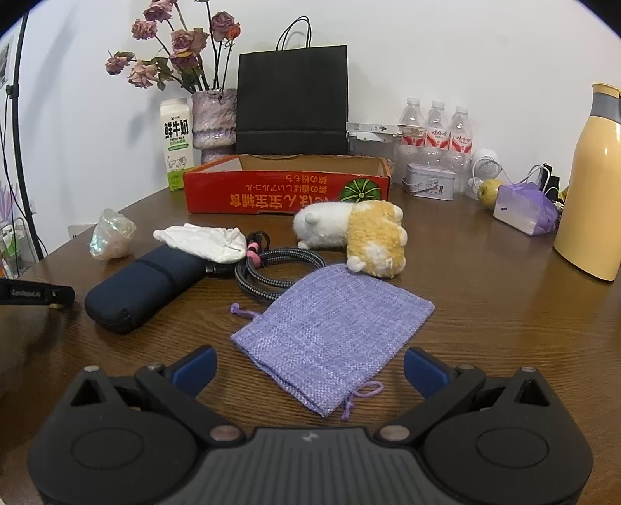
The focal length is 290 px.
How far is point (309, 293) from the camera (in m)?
0.220
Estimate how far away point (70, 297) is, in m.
0.196
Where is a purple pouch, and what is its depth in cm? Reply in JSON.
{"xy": [522, 206], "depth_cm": 40.4}
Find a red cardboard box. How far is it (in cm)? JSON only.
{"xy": [244, 183], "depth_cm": 40.3}
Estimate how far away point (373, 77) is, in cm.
56.0
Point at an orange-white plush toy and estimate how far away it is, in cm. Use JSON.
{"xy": [376, 235], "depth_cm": 24.6}
